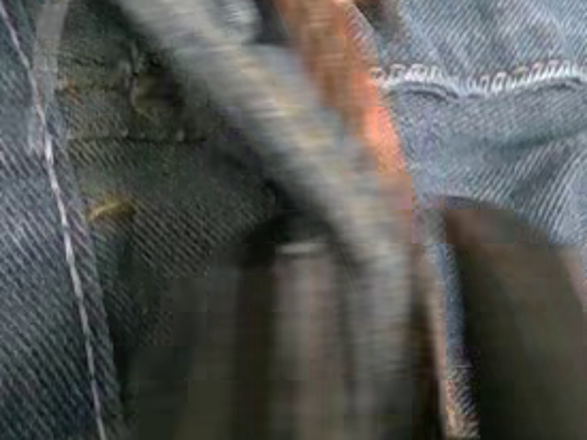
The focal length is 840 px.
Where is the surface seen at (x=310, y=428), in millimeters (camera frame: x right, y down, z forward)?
(1, 16, 65)

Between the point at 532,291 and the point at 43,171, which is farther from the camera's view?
the point at 43,171

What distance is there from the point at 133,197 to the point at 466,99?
6.1 centimetres

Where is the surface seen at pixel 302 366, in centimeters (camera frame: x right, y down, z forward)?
(0.1, 1.2, 6.9)

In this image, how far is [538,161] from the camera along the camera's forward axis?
0.133 meters

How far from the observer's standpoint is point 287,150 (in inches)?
3.21

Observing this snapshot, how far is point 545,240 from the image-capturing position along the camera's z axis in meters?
0.079

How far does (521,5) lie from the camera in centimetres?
14.5

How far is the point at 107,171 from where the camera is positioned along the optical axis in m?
0.103

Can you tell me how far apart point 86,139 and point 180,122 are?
0.012 metres

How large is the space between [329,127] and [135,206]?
3.1cm

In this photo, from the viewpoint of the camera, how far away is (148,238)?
0.100m

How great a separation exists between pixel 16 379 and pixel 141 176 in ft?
0.091

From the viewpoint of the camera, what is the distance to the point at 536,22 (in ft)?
0.470

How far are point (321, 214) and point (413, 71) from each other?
0.201 ft

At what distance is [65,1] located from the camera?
4.00 inches

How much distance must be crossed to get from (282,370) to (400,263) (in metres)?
0.018

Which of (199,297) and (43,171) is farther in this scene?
(43,171)

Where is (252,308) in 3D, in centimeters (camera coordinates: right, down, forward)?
(-0.3, 0.8, 7.2)

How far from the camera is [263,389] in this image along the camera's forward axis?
67 mm

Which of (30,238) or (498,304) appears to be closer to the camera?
(498,304)
